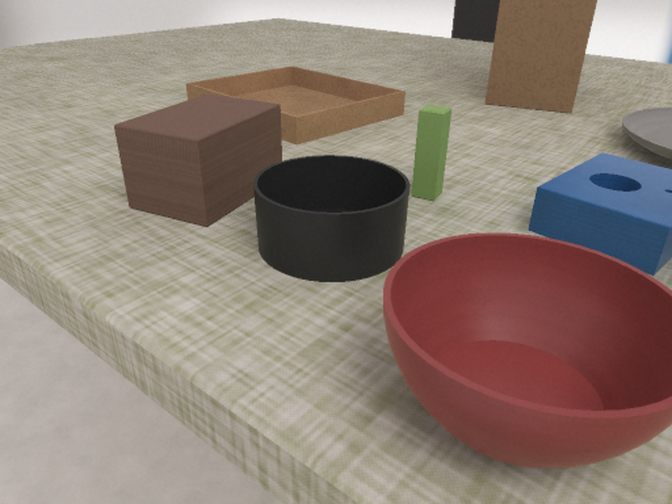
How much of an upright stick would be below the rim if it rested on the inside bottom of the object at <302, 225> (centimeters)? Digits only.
2.9
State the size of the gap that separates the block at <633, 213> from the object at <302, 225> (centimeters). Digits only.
6.6
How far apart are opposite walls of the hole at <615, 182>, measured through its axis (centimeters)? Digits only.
2.4
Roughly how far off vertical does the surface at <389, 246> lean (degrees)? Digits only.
1
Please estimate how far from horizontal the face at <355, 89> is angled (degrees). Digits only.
90
